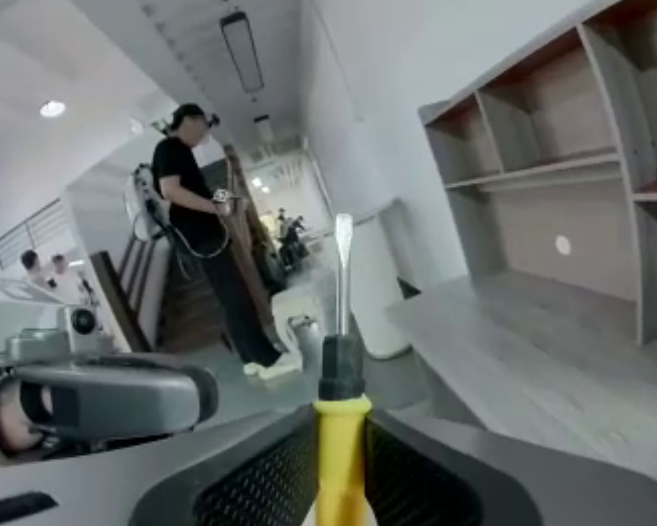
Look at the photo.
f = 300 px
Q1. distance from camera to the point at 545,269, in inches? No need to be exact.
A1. ~29 inches.

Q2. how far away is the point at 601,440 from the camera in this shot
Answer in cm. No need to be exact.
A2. ~28 centimeters.

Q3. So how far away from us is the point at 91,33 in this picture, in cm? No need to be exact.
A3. ~253 centimeters.

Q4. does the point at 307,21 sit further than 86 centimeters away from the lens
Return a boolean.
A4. True

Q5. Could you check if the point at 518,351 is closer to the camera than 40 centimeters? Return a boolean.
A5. False

